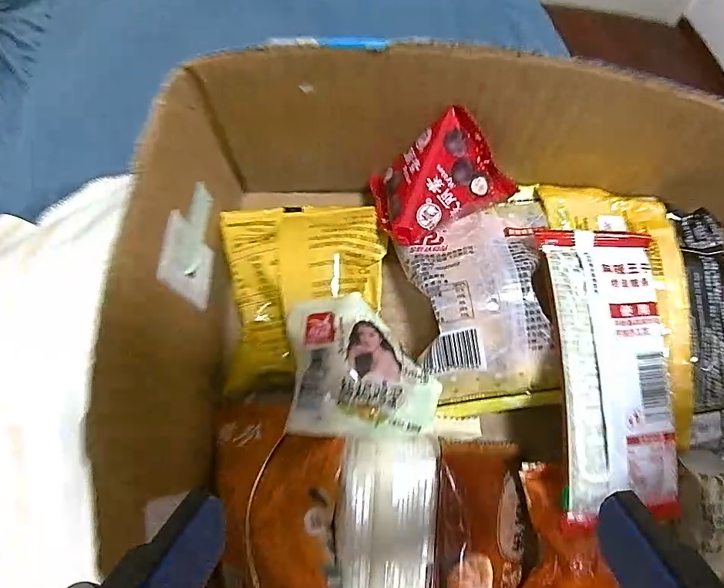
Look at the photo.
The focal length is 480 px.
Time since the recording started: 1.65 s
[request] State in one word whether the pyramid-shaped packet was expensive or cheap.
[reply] Unknown
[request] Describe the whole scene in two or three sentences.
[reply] An open cardboard box holds an assortment of packaged items in yellow, red, white, orange-brown and dark wrappers. Blue fabric lies behind the box and something white is to its left. Two dark gripper tips show at the bottom edge of the view.
[request] How far is the barcode near (455,350) from me, looking through this camera (mm)?
[reply] 193
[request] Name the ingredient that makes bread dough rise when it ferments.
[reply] Yeast
[request] Please tell me the depth of the orange packets near (273,527) as seen from the camera. Use mm.
[reply] 164
[request] What's the as-the-crow-flies distance from the cardboard box near (158,327) to the white packet near (390,542) (mm)?
[reply] 122
[request] Quick one: depth of the cardboard box near (158,327) (mm)?
[reply] 162
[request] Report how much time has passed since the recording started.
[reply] 1.65 seconds have passed since the recording started.
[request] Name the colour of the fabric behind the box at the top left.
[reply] Blue
